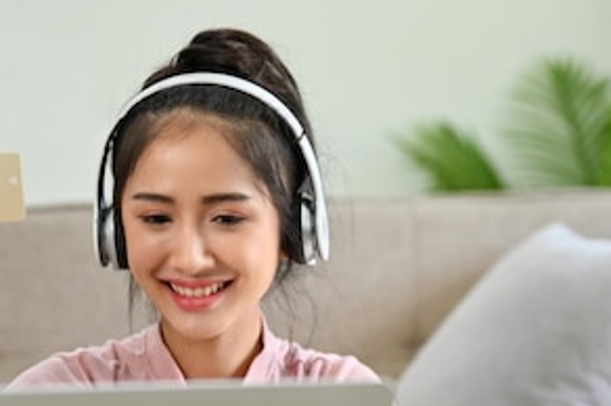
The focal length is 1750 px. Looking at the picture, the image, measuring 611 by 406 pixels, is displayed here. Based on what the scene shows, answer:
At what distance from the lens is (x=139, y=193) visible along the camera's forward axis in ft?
5.01

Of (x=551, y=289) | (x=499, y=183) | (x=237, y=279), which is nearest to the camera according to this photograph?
(x=237, y=279)

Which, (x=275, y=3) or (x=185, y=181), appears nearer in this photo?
(x=185, y=181)

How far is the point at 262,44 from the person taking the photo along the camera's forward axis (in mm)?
1670

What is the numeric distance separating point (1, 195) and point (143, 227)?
350mm

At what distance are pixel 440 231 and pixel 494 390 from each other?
18.6 inches

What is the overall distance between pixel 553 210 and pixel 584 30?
216 cm

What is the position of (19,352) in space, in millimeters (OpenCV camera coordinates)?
(-408, 214, 2506)

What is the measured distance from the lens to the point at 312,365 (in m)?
1.64

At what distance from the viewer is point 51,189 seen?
14.9 ft

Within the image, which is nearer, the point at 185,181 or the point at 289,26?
the point at 185,181

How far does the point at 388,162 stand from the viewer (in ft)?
15.4

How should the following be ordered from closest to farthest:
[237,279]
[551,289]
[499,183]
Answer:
[237,279] < [551,289] < [499,183]

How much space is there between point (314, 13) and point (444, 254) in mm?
2114

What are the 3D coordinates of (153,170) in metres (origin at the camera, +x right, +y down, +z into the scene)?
(-0.13, -0.03, 1.55)

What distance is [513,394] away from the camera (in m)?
2.22

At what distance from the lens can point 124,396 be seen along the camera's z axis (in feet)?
3.01

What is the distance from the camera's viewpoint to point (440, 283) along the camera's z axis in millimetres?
2645

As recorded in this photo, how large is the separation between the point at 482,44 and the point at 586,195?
2030 millimetres

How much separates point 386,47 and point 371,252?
214 cm

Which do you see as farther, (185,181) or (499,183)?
(499,183)

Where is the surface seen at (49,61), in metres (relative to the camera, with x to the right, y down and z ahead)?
(-0.66, -0.36, 4.55)

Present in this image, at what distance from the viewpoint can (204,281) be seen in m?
1.51
